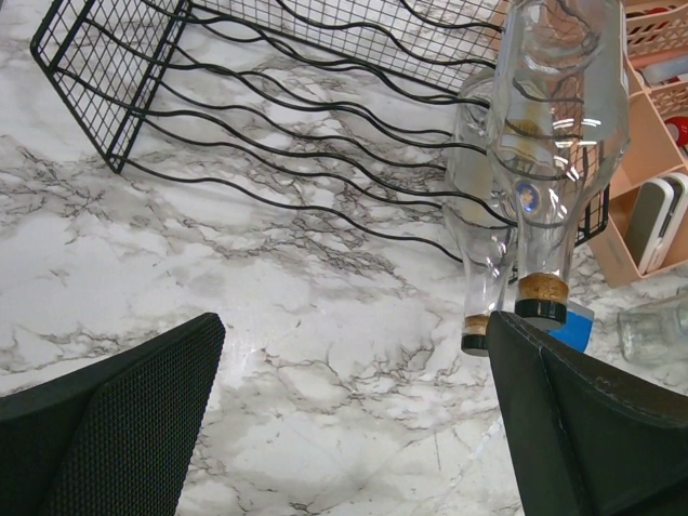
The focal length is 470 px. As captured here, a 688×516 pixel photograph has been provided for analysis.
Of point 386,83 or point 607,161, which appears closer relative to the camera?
point 607,161

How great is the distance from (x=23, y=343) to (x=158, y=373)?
1.057 ft

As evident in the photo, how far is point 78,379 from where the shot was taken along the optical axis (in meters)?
0.094

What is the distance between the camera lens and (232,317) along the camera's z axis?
0.390m

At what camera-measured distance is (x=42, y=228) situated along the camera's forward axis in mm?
387

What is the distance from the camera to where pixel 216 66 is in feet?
1.446

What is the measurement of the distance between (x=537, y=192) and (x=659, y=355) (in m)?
0.288

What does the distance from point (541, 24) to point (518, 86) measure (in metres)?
0.049

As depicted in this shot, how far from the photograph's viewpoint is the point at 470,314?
1.172 ft

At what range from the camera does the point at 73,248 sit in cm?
38.7

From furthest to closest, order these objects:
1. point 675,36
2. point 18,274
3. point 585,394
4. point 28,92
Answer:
point 675,36 → point 28,92 → point 18,274 → point 585,394

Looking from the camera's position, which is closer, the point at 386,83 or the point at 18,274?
the point at 18,274

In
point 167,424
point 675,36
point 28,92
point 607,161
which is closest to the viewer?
point 167,424

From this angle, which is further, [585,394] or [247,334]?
[247,334]

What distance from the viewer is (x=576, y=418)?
85 millimetres

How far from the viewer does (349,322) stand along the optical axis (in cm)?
40.4

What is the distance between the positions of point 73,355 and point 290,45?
1.127 ft

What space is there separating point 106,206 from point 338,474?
11.37 inches

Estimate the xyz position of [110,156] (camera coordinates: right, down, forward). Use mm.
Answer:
(-185, -81, 386)

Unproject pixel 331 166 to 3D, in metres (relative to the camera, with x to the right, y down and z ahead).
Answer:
(-0.011, -0.087, 0.446)

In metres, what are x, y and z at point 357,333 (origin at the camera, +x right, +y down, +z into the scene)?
(0.012, 0.065, 0.402)

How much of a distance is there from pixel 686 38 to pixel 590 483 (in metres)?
0.681

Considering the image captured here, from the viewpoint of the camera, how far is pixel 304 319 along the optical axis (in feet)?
1.310
